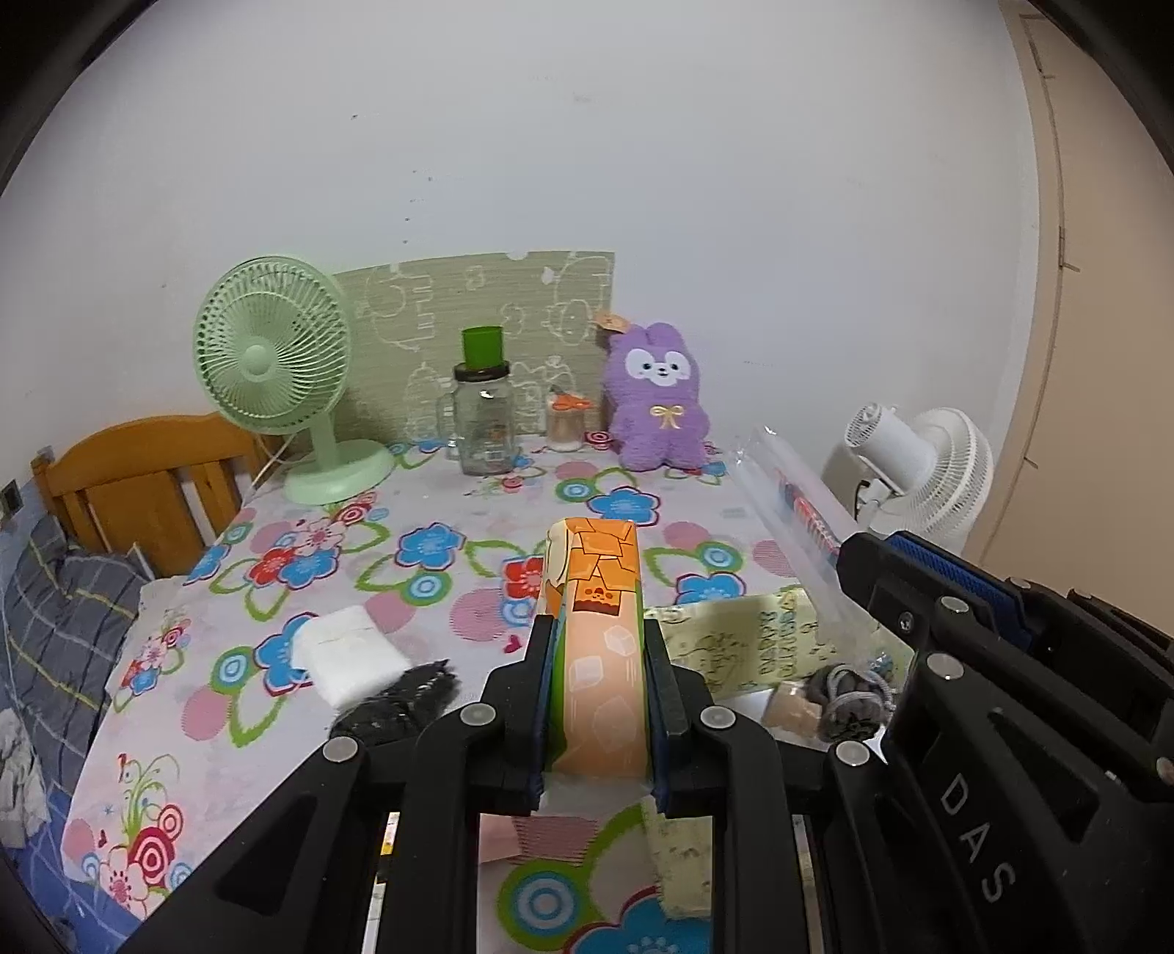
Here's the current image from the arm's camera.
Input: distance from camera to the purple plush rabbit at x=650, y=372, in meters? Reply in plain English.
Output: In this image, the depth of the purple plush rabbit at x=650, y=372 is roughly 0.588 m.
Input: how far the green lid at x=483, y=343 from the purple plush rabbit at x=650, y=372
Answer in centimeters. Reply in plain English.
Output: From the green lid at x=483, y=343 to the purple plush rabbit at x=650, y=372 it is 22.6 cm.
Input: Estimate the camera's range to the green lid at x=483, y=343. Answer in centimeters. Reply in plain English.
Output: Relative to the camera, the green lid at x=483, y=343 sits at a depth of 50.8 cm.
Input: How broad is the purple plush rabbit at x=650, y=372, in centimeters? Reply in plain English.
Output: The purple plush rabbit at x=650, y=372 measures 12.1 cm across.
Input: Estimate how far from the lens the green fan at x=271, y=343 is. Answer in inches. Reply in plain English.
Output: The camera is separated from the green fan at x=271, y=343 by 14.4 in.
